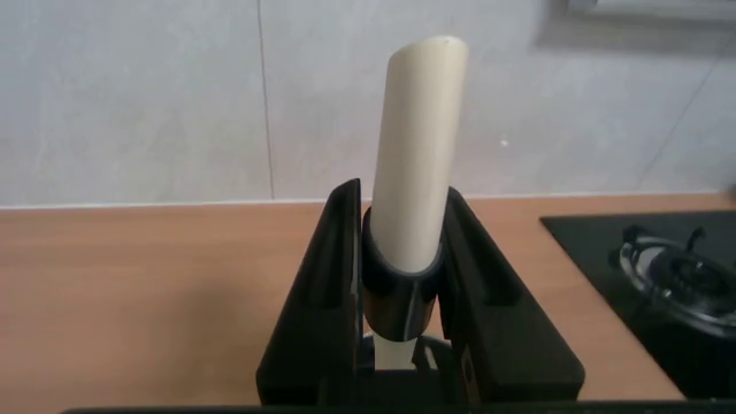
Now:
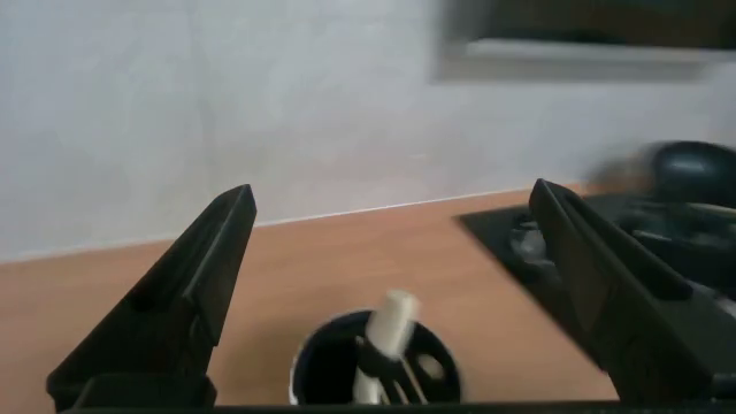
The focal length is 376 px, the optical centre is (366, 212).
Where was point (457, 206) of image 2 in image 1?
[544, 206]
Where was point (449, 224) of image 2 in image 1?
[534, 227]
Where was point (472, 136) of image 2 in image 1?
[576, 121]
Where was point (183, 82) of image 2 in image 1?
[236, 28]
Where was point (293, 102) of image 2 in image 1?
[360, 61]
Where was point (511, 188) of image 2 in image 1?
[618, 191]
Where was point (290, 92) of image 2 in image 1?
[357, 48]
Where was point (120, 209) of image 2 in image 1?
[168, 167]
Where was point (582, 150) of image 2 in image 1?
[729, 151]
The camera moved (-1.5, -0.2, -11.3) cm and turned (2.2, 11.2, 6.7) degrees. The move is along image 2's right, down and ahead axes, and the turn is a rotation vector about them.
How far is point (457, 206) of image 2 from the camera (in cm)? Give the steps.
In image 1: (544, 206)
Lens distortion: small
With the camera's turn undone = (544, 206) rotated by (-2.2, -11.2, -6.7) degrees = (460, 205)
Disparity in x = 460 - 457 = 3 px, too small to triangulate
Depth: about 96.6 cm
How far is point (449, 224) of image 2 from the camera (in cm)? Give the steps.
In image 1: (534, 227)
Lens distortion: small
With the camera's turn undone = (534, 227) rotated by (-2.2, -11.2, -6.7) degrees = (454, 226)
Disparity in x = 454 - 449 = 5 px, too small to triangulate
Depth: about 88.6 cm
